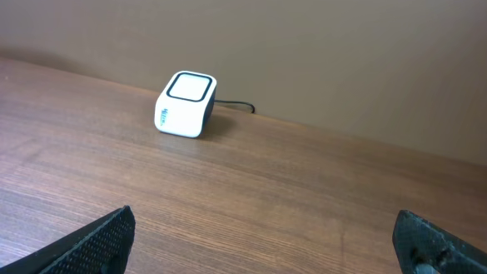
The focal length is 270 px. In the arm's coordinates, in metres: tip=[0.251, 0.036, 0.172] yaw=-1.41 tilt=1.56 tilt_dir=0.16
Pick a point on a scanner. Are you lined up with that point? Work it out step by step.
Scanner: pixel (186, 104)
Where the gripper would land if lowered straight down: below the image
Offset right in the image ≈ -0.120 m
Offset up in the image ≈ 0.378 m
Image right, in the arm's axes = (cos(yaw), sin(yaw)) = (cos(-1.41), sin(-1.41)) = (0.160, -0.987)
Image up, in the arm's axes = (-sin(yaw), cos(yaw)) = (0.987, 0.160)
Move = offset right · image right + offset up · image up = -0.120 · (0.160, -0.987) + 0.378 · (0.987, 0.160) = (0.354, 0.179) m
Goal = tip + move = (0.251, 0.036) + (0.354, 0.179) = (0.605, 0.215) m
Length of the move = √(0.354² + 0.179²) = 0.397 m
Lined up (within 0.02 m)? 0.397 ≥ 0.02, so no
